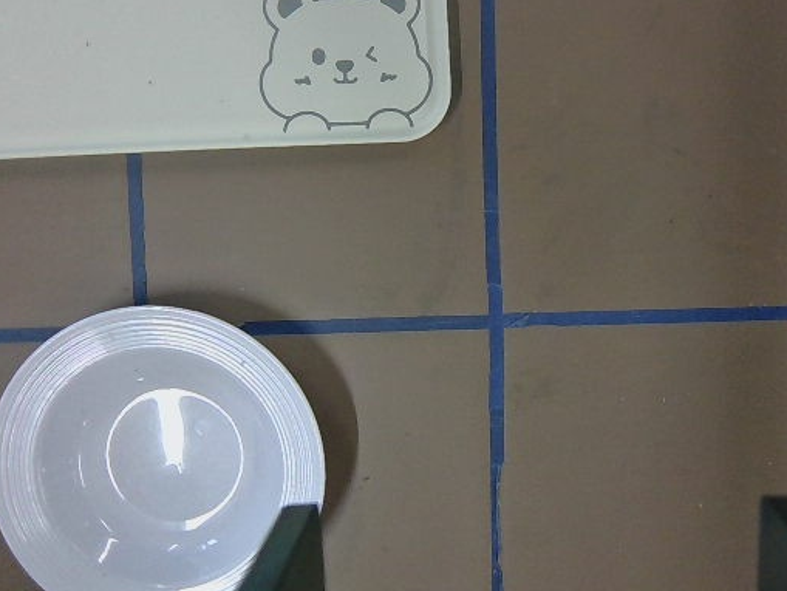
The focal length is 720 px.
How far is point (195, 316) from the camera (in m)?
0.470
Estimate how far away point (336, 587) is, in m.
0.518
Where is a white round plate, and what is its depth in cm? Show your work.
Pixel: (155, 438)
Edge pixels: (30, 575), (260, 345)
Size in pixels = sqrt((260 - 30)^2 + (575 - 345)^2) = 325 px
Actual size: about 22.2 cm
Depth = focal length * actual size / size in pixels = 720 * 22.2 / 325 = 49.2 cm
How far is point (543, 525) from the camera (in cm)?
51.7
